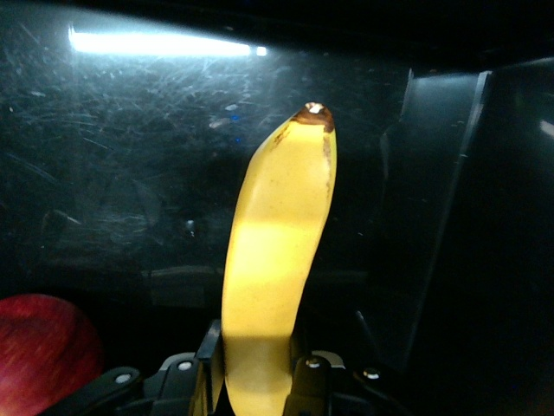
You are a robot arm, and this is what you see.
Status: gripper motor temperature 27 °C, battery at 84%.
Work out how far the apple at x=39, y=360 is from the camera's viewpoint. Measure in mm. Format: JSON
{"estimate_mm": 150}
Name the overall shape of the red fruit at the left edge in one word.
Round
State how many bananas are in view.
There is one banana in view.
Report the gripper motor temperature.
27 °C
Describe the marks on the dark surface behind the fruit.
The dark surface is covered in many fine, light scratches.
